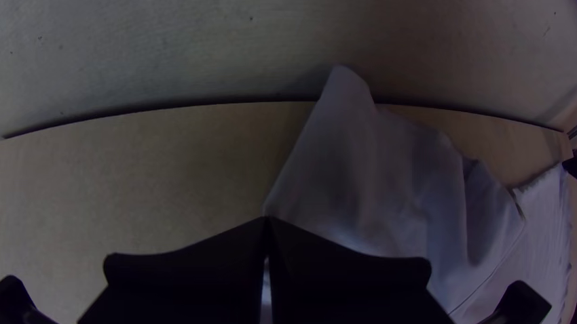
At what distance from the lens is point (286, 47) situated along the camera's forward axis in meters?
0.130

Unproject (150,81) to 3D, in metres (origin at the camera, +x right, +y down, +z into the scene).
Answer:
(-0.094, -0.056, 0.135)

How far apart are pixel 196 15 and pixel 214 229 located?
117mm

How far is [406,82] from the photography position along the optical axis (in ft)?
0.551

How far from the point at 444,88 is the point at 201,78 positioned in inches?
8.11

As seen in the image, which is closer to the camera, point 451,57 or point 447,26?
point 447,26

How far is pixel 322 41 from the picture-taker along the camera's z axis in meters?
0.128

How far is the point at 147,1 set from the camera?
0.080 metres

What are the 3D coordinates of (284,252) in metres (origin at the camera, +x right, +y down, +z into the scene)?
(-0.001, 0.024, 0.059)

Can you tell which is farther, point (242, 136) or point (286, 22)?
point (242, 136)

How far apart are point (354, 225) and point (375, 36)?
114 mm

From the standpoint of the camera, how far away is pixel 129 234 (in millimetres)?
110

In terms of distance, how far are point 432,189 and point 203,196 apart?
0.147 meters

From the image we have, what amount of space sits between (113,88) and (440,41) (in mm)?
239

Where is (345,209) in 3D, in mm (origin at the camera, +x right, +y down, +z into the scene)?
(31, 25, 123)

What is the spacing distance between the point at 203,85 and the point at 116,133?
7.3cm

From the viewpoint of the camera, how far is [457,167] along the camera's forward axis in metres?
0.137

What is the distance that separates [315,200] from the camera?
0.123m

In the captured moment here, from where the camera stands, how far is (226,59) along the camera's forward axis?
0.132m

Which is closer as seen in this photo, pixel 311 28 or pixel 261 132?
pixel 311 28

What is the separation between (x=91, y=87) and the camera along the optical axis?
0.393 feet
